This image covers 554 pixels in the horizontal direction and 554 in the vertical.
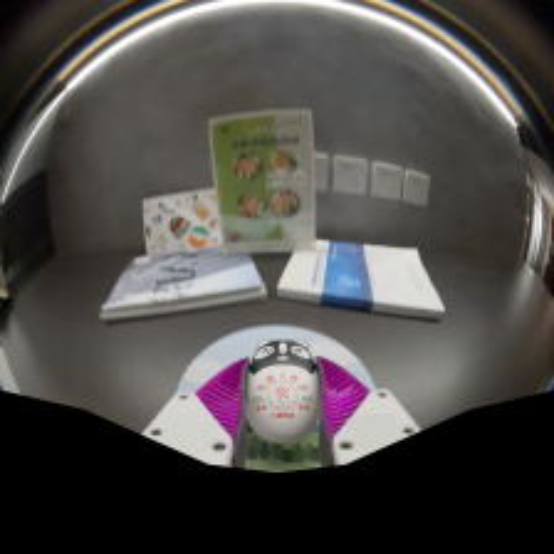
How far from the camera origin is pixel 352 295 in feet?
1.067

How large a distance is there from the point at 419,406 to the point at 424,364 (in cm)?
7.0

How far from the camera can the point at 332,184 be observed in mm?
479

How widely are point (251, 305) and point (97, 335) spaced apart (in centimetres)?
27.8

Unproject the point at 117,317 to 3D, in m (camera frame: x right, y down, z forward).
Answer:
(-0.273, 0.071, 0.289)

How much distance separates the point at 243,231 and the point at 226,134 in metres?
0.219

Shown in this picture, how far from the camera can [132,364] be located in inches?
8.64

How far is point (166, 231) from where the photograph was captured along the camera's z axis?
484 mm

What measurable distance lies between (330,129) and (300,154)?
0.438ft

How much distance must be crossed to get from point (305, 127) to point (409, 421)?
1.510 feet

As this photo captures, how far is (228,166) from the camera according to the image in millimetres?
401

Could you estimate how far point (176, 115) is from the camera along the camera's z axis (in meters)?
0.384

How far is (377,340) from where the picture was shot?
0.272 metres

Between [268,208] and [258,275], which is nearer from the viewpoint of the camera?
[258,275]

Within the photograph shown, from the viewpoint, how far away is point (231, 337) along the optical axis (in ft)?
0.898

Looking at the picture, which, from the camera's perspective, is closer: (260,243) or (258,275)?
(258,275)

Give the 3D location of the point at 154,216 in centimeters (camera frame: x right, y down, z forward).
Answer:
(-31.0, -15.1, 46.8)

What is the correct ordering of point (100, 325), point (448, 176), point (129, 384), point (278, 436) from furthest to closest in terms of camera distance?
point (448, 176)
point (100, 325)
point (129, 384)
point (278, 436)

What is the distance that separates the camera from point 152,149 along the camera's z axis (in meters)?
0.425

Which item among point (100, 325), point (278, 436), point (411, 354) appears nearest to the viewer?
point (278, 436)

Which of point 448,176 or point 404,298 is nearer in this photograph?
point 404,298

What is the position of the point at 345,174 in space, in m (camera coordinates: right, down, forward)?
(0.163, -0.247, 0.465)

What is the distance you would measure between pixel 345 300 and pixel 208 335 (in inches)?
8.25
